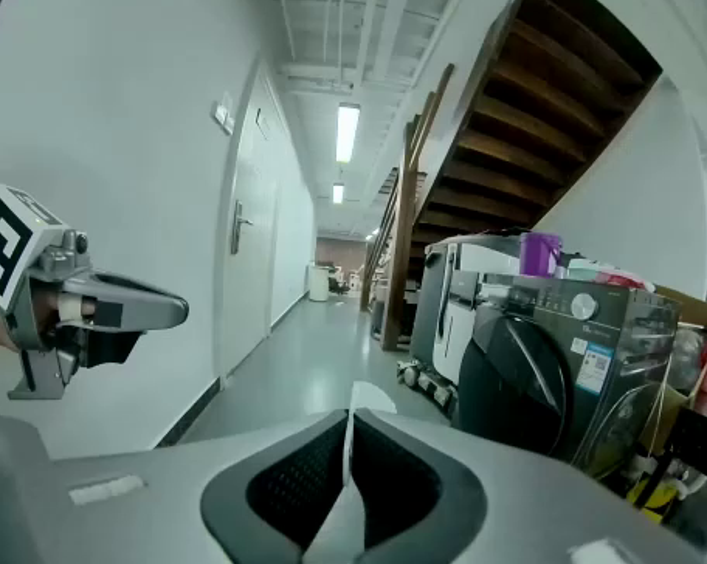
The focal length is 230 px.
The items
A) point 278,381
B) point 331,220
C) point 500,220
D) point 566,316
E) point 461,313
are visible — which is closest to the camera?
point 566,316

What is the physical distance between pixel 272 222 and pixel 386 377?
172.8 centimetres

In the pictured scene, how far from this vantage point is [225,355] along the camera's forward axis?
1.321 metres

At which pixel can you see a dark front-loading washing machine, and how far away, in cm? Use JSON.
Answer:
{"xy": [563, 371], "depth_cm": 44.5}

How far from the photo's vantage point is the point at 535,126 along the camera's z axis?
128.1 cm

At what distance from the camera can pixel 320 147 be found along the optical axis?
3.361 meters

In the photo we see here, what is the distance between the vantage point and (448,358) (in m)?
1.222

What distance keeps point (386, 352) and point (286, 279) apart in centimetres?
159.8

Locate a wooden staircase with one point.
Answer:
[529,93]

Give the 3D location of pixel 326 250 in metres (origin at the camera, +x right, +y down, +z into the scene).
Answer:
(-0.523, -0.616, 4.492)

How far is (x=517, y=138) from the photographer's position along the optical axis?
1424mm

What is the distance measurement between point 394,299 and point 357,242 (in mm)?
2444

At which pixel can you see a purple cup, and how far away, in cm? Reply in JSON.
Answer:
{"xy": [540, 251], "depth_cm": 71.5}

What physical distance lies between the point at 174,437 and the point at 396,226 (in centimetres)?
224.8

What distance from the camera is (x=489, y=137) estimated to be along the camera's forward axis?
4.887 ft

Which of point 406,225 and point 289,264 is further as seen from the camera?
point 289,264

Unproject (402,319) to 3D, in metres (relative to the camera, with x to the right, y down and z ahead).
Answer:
(0.515, 0.398, 2.414)

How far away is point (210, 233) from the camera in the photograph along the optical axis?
1090 mm

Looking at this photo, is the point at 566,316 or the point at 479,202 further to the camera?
the point at 479,202

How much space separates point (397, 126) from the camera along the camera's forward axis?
7.987 ft
